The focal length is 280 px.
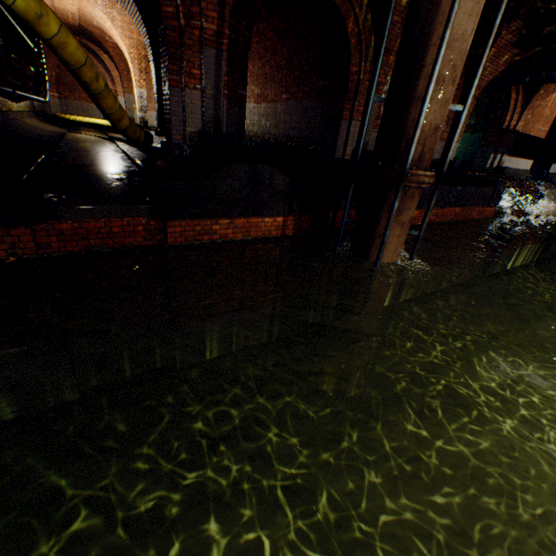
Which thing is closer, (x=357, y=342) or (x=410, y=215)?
(x=410, y=215)

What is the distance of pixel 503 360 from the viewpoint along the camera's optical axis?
9789 millimetres

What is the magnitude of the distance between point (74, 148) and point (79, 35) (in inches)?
508

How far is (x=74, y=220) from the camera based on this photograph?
14.1 feet

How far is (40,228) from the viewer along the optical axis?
418 centimetres

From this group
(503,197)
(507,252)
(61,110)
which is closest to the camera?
(503,197)

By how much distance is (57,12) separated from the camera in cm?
1225

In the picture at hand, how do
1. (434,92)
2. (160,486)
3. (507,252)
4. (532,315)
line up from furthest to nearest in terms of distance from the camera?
(507,252) > (532,315) > (160,486) > (434,92)

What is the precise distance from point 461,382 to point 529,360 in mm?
3497

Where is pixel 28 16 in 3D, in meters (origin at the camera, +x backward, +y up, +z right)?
(-3.78, 3.55, -3.39)

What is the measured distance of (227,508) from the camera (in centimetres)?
496

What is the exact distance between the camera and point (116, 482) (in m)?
4.94

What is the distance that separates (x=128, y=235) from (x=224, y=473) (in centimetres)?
480

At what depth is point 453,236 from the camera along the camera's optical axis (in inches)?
415

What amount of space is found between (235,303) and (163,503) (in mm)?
3848

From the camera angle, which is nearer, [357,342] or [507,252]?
[357,342]

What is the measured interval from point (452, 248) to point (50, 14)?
12.5 meters

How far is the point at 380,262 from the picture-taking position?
549 cm

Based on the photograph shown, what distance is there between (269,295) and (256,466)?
3.61m

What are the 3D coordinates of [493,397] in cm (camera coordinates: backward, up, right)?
(-827, -355, 639)

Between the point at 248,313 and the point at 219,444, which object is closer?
the point at 219,444

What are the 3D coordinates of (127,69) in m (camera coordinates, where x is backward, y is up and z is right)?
(-16.53, 12.37, -8.96)

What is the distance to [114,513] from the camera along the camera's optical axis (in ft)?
15.1
